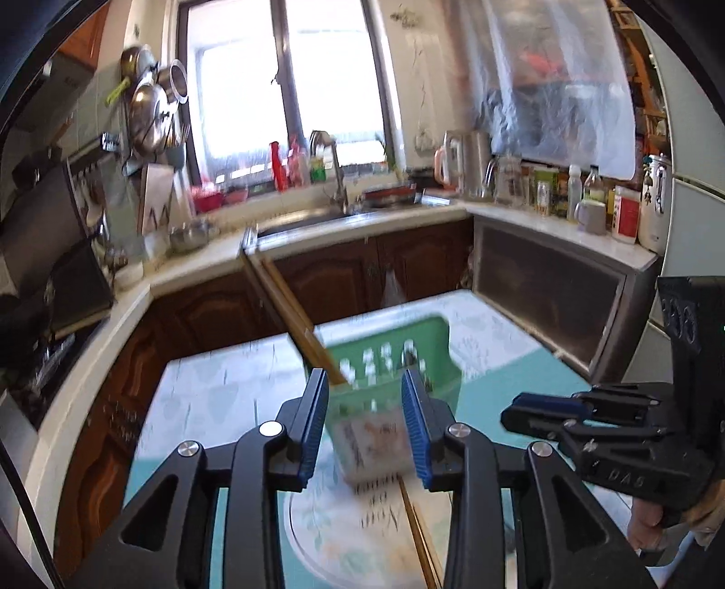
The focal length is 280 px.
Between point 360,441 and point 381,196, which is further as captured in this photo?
point 381,196

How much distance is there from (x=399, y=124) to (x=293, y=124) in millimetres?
568

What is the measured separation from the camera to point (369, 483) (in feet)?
0.825

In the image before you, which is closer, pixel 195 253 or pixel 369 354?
pixel 369 354

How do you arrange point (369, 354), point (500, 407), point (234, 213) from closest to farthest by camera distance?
1. point (369, 354)
2. point (500, 407)
3. point (234, 213)

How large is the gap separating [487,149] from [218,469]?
1.210 metres

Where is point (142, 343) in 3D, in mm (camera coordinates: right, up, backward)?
(-581, -97, -574)

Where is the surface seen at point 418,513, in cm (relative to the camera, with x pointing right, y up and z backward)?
(5.7, -20.0, -21.2)

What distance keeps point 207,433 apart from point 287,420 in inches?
13.35

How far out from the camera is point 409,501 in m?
0.226

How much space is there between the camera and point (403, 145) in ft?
4.244

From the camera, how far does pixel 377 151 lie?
1353 millimetres

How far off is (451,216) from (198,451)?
1017mm

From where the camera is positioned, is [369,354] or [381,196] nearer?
[369,354]

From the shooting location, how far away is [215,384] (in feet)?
1.367

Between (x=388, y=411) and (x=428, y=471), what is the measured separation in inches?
5.56

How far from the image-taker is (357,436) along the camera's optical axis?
8.29 inches

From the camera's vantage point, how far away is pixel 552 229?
636mm

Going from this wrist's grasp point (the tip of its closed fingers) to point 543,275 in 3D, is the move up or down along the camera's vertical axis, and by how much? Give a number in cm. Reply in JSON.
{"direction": "up", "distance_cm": 12.7}

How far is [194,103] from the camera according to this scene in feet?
3.263

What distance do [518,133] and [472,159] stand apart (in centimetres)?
27.0

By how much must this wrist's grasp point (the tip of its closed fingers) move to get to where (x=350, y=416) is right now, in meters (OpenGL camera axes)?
(-0.007, -0.048, -0.069)

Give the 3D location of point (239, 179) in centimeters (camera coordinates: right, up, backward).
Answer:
(-62.4, 66.2, -124.6)

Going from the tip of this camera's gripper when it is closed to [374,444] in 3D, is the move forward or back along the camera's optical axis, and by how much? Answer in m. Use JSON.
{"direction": "forward", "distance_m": 0.089}

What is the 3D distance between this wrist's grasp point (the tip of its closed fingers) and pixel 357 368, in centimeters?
13.3

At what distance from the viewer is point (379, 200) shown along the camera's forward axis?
1.061 m

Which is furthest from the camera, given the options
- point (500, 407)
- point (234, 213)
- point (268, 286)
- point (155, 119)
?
point (234, 213)
